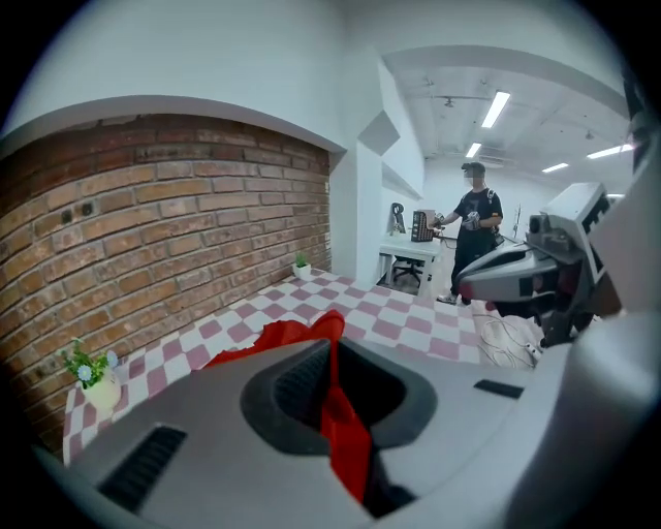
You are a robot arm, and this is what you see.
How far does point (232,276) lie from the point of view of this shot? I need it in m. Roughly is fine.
Point (232,276) sits about 0.54 metres away.
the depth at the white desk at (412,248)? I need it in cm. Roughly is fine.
The white desk at (412,248) sits about 123 centimetres away.
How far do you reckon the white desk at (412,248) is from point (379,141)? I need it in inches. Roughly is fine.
Close to 34 inches.
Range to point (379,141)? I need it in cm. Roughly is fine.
Depth: 83 centimetres.
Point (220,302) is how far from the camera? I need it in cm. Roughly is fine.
Looks like 51 centimetres.
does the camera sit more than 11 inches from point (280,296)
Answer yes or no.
yes
